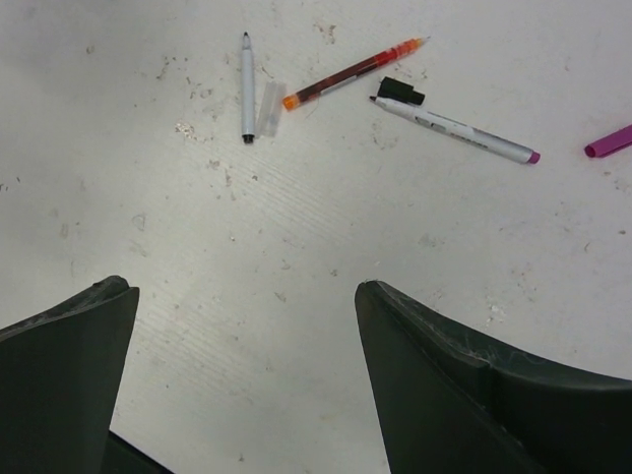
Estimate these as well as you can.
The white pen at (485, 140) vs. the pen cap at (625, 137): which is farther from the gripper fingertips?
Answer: pen cap
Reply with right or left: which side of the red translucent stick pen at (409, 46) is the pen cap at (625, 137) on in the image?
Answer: right
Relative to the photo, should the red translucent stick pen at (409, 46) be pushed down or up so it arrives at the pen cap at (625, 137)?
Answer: down
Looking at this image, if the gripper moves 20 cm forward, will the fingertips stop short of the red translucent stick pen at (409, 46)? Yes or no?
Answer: Yes
